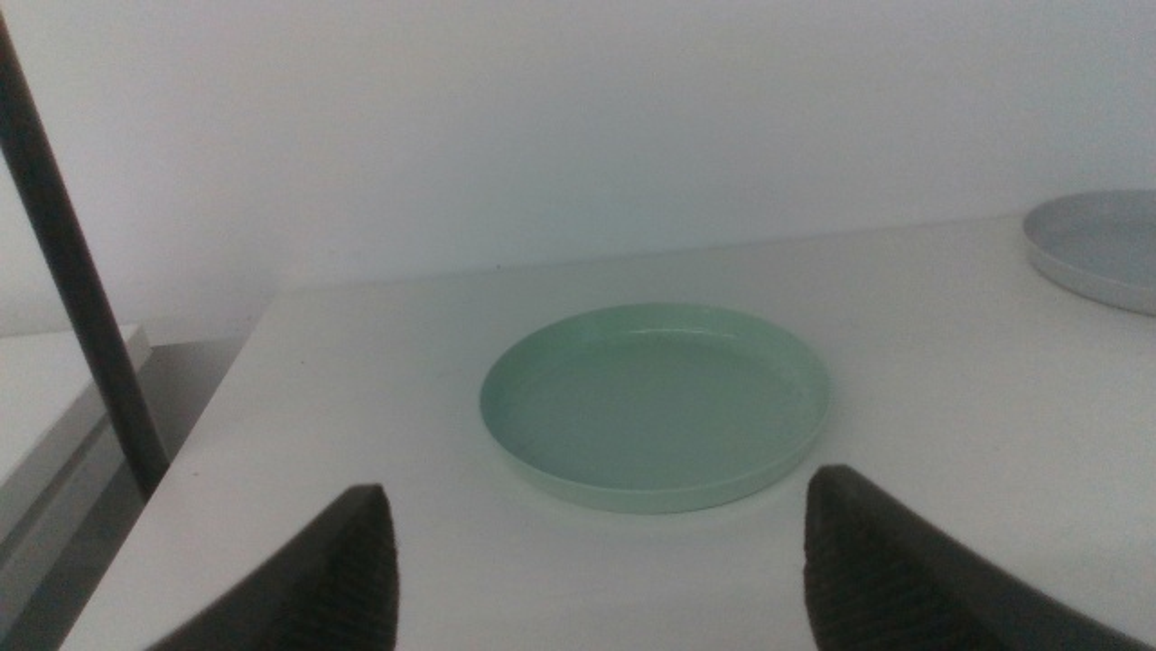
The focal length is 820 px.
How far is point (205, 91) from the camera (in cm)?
58.7
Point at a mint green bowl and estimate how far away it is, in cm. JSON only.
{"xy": [656, 400], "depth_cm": 46.6}
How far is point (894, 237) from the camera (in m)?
0.66
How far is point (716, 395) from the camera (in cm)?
46.4
